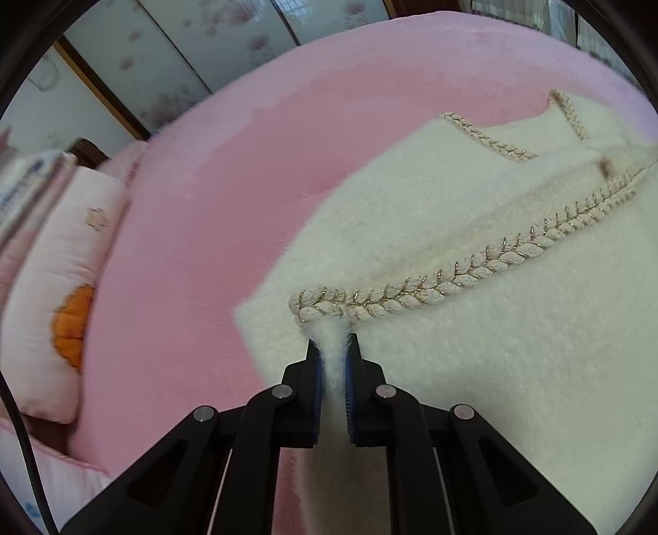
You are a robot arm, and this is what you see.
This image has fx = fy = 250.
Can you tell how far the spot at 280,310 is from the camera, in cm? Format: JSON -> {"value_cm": 14.2}
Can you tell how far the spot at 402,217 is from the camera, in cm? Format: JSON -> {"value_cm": 13.9}
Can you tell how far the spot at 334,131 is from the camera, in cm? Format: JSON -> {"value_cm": 22.9}
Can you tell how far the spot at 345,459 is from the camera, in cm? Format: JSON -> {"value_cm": 9.5}
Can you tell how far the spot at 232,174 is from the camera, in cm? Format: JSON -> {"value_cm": 27.0}
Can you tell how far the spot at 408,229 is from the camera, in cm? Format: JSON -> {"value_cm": 13.3}
